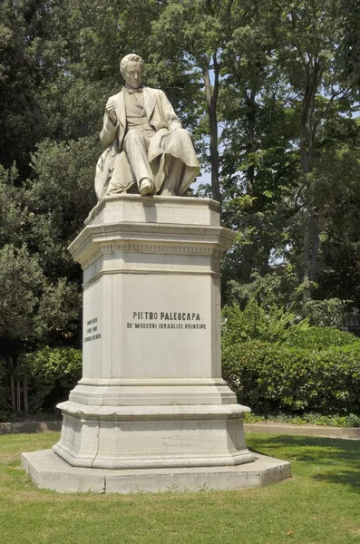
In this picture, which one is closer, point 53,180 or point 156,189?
point 156,189

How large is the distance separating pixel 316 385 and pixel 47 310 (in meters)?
6.79

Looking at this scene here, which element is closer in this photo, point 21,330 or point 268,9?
point 21,330

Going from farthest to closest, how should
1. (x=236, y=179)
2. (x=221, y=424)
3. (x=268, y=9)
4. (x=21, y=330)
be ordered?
(x=236, y=179) > (x=268, y=9) > (x=21, y=330) > (x=221, y=424)

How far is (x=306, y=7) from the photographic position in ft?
85.4

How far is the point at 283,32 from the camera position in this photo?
2622 centimetres

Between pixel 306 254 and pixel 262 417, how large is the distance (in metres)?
12.0

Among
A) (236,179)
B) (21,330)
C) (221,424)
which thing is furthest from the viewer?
(236,179)

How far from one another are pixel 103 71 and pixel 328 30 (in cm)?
790

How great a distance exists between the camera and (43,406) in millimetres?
18703

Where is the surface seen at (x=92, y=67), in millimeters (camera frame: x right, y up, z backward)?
(-3027, 7038, -26172)

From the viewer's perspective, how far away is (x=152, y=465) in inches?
331

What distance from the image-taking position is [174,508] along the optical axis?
7277mm

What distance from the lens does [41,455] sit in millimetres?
9812

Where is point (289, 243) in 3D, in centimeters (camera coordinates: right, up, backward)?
(427, 111, -2958)

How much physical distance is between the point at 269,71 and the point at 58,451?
870 inches

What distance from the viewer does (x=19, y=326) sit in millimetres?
17938

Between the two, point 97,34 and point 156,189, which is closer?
point 156,189

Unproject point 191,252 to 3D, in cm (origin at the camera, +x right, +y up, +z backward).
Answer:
(14, 24, -930)

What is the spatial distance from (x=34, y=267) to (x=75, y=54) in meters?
10.0

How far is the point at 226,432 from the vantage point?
28.9 ft

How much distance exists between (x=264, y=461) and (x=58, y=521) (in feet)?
10.4

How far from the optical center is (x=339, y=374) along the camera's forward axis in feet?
54.1
